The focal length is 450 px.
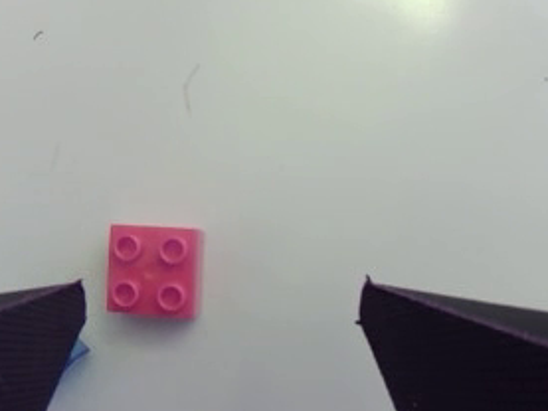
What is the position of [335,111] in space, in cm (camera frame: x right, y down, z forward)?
(2.5, -3.7, 17.6)

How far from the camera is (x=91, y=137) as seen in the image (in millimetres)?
171

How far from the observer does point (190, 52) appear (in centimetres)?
17.6

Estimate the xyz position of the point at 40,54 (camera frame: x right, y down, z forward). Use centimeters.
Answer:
(-10.3, -6.7, 17.3)

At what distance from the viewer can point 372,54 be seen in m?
0.180

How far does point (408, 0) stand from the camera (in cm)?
18.4

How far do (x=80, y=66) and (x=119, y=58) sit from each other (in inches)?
0.72

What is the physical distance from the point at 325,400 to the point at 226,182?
0.310ft

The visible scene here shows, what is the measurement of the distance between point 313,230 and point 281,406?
7.0 centimetres

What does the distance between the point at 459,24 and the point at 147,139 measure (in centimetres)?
14.9

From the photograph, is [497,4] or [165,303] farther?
[497,4]

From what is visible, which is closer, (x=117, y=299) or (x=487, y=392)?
(x=487, y=392)

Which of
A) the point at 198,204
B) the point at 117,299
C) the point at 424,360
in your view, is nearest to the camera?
the point at 424,360

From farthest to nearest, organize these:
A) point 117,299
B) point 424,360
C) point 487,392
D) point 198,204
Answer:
point 198,204 → point 117,299 → point 424,360 → point 487,392

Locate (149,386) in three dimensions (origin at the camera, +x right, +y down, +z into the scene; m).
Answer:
(-0.047, 0.072, 0.163)

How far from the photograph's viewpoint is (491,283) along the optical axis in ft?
0.568

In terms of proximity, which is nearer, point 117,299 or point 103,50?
point 117,299

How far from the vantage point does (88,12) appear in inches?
6.92

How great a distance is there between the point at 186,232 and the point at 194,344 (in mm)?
46

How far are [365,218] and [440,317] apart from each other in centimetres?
9.4

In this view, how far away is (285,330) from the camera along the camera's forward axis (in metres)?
0.168

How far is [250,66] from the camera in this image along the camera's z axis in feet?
0.580

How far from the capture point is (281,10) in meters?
0.180
